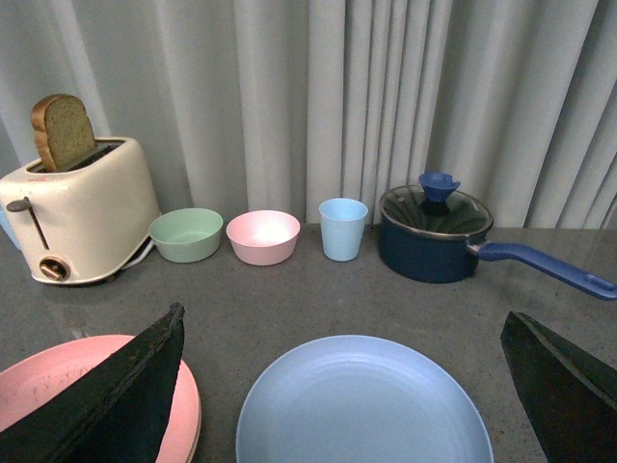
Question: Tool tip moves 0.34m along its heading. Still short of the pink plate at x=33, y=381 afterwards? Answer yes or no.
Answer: no

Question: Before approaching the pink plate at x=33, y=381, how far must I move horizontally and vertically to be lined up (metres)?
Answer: left 0.286m, down 0.249m

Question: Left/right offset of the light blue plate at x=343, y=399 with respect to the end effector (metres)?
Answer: right 0.027m

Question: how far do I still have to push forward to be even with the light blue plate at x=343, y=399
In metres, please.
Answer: 0.177m

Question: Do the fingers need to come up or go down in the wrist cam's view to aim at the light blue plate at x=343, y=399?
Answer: down

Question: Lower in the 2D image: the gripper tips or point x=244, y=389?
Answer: point x=244, y=389

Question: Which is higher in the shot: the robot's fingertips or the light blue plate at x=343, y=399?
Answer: the robot's fingertips

